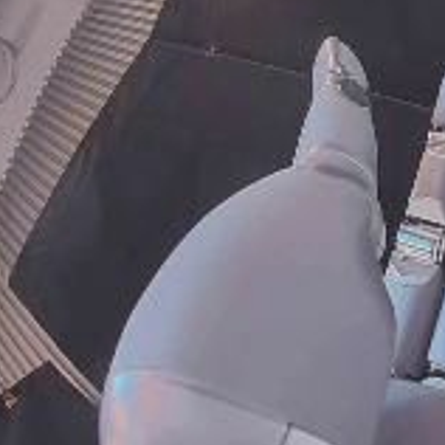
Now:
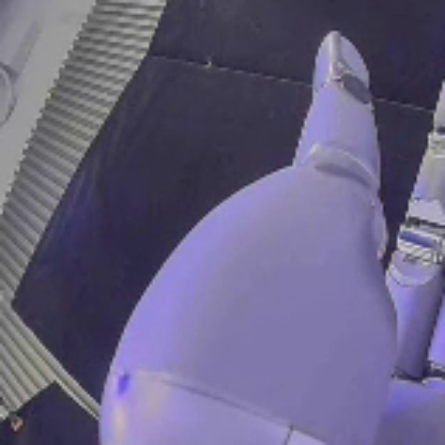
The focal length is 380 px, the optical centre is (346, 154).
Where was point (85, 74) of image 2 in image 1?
[88, 54]
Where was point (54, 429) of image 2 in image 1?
[48, 409]
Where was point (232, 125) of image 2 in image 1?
[233, 113]
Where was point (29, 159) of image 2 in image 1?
[29, 136]
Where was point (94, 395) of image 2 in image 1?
[90, 379]
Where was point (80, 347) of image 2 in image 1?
[75, 328]
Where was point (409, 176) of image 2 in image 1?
[409, 173]
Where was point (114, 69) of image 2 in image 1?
[115, 49]
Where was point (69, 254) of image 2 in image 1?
[66, 235]
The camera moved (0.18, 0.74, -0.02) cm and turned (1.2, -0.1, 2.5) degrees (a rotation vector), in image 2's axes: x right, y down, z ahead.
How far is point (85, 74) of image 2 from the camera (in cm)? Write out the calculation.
Match in image 1: (88, 54)
Lens distortion: too large to triangulate
Depth ~ 121.7 cm
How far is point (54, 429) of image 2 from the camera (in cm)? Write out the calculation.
Match in image 1: (48, 409)
Lens distortion: too large to triangulate
Depth ~ 60.0 cm
